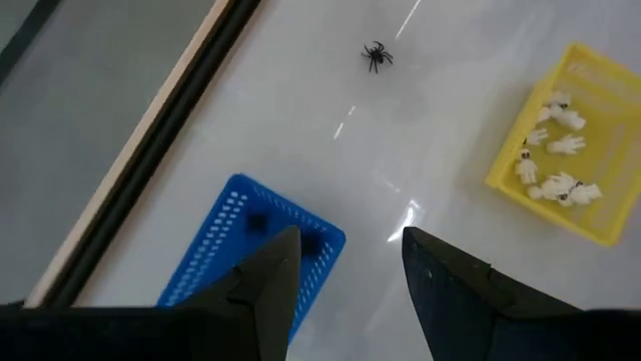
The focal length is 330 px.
[INFO] estimated depth of point x=35, y=55: 1205 mm
[INFO] front-most of the blue basket located at x=232, y=247, point x=264, y=331: point x=264, y=331
[INFO] farther item, point x=411, y=275 vs point x=376, y=150: point x=376, y=150
[INFO] the yellow basket located at x=603, y=130 depth (from camera): 333 mm
